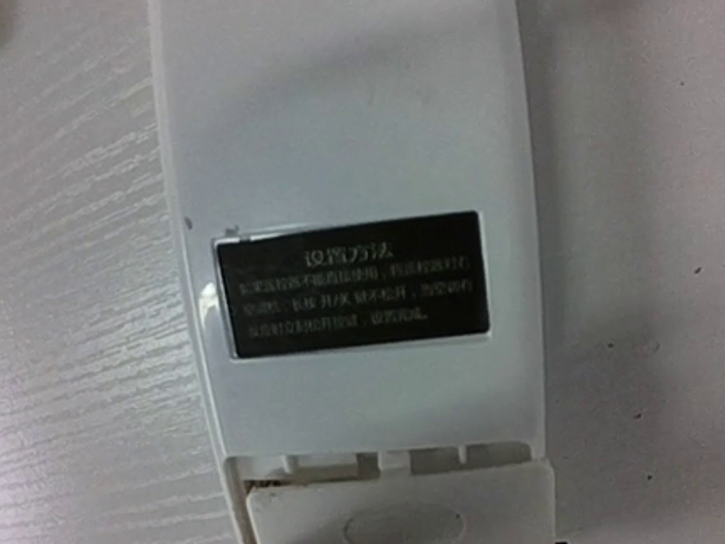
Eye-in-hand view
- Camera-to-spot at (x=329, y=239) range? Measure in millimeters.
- ~78 millimeters
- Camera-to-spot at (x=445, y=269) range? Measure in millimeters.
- ~77 millimeters
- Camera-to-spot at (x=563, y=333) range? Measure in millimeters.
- ~94 millimeters
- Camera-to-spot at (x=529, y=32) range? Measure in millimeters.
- ~87 millimeters
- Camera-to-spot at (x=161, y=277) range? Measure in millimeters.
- ~104 millimeters
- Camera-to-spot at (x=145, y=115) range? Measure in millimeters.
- ~99 millimeters
